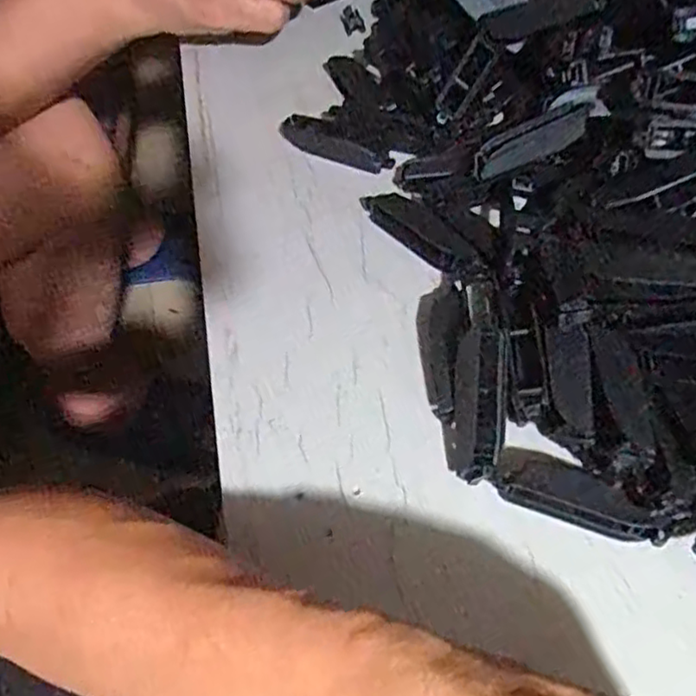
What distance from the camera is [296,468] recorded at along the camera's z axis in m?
0.327

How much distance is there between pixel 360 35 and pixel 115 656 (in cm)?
41.4

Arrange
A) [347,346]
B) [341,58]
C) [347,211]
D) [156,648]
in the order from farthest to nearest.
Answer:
[341,58], [347,211], [347,346], [156,648]

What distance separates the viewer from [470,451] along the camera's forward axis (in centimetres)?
30.9

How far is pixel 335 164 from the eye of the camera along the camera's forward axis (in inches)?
16.94

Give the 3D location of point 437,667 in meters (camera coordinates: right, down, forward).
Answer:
(0.025, 0.089, 0.190)

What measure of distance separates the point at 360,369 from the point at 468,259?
0.083 meters

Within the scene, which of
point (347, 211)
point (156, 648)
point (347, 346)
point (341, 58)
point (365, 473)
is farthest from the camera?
point (341, 58)

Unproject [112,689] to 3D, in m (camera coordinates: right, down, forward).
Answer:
(-0.089, 0.128, 0.254)

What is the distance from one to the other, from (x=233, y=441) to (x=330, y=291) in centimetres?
10.0

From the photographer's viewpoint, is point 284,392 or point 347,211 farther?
point 347,211

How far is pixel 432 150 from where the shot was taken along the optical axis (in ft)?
1.342

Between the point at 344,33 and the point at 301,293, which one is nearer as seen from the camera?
the point at 301,293

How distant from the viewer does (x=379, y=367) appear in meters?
0.353

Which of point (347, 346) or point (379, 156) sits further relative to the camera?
point (379, 156)

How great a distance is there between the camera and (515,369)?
12.26 inches

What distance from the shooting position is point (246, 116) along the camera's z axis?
18.29 inches

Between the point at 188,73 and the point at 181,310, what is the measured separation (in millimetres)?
638

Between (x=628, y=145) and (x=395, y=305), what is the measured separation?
142 millimetres

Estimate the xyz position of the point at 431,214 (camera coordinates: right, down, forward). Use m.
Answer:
(0.048, -0.076, 0.384)

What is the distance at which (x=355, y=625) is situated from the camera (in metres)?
0.208

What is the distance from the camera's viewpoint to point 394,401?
0.343 metres
